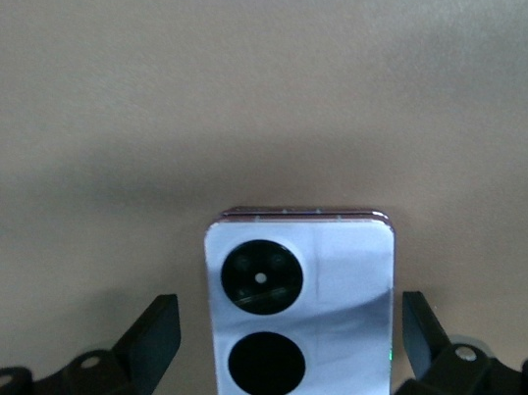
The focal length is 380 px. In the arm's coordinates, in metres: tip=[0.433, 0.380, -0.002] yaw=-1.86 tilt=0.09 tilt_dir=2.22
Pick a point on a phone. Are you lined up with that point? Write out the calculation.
Phone: pixel (299, 277)
Spot straight below the gripper: (291, 299)
Error right in the picture ≈ 0.005 m
Error up in the picture ≈ 0.020 m
Picture right, in the arm's axes = (cos(yaw), sin(yaw)) = (cos(-1.86), sin(-1.86)) = (-0.285, -0.958)
Picture up, in the arm's axes = (-sin(yaw), cos(yaw)) = (0.958, -0.285)
Move = error right × picture right + error up × picture up = 0.005 × (-0.285, -0.958) + 0.020 × (0.958, -0.285) = (0.018, -0.010) m
Goal = tip + move = (0.433, 0.380) + (0.018, -0.010) = (0.451, 0.370) m
Distance to move = √(0.018² + (-0.010)²) = 0.021 m
Lined up (within 0.02 m)? 0.021 ≥ 0.02, so no
